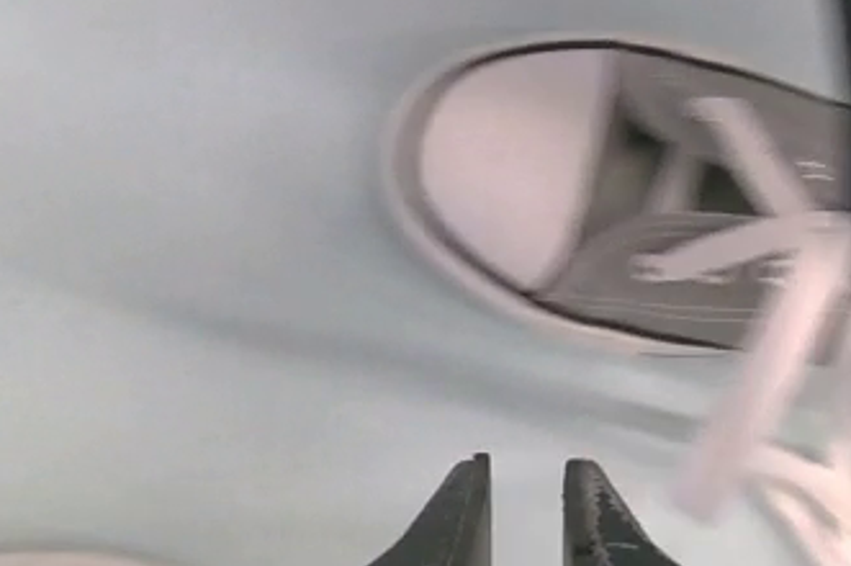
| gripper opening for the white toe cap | 47 mm |
